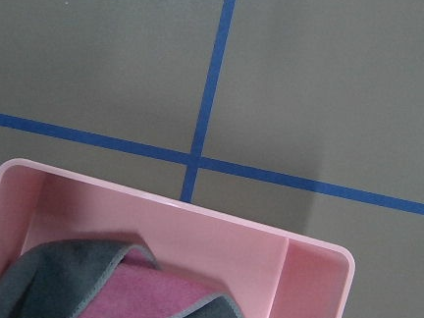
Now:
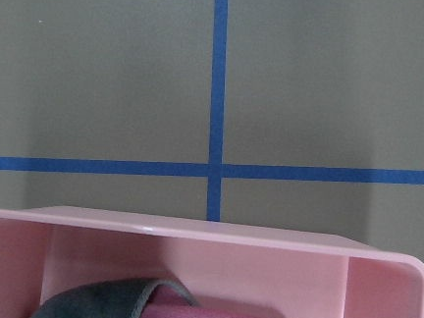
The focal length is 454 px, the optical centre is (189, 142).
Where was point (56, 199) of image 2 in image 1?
[52, 162]
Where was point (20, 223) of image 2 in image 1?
[28, 177]
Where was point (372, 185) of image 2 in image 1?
[315, 195]
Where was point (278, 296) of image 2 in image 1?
[227, 271]
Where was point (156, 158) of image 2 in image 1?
[147, 142]
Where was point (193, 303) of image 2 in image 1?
[158, 268]
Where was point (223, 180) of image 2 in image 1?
[199, 170]
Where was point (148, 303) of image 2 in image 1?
[121, 262]
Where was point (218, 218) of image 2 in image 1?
[189, 200]
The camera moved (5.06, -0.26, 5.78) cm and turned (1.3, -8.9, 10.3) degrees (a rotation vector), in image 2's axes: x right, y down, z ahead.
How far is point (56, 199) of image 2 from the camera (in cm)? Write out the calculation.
Match in image 1: (52, 162)
Lens distortion: small
With the camera's turn undone = (52, 162) rotated by (-1.3, 8.9, -10.3) degrees = (132, 189)
Shift in x = 132 - 56 = 76 px
Pixels from centre = 132 - 189 = -57 px
Depth = (focal length * move right - pixels from centre * move ahead) / shift = (454 * 5.06 - (-57) * 5.78) / 76 = (2297.24 - (-329.46)) / 76 = 2626.7 / 76 = 34.6 cm
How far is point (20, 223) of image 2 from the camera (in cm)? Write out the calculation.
Match in image 1: (28, 177)
Lens distortion: small
With the camera's turn undone = (28, 177) rotated by (-1.3, 8.9, -10.3) degrees = (112, 207)
Shift in x = 112 - 20 = 92 px
Pixels from centre = 112 - 189 = -77 px
Depth = (focal length * move right - pixels from centre * move ahead) / shift = (454 * 5.06 - (-77) * 5.78) / 92 = (2297.24 - (-445.06)) / 92 = 2742.3 / 92 = 29.8 cm
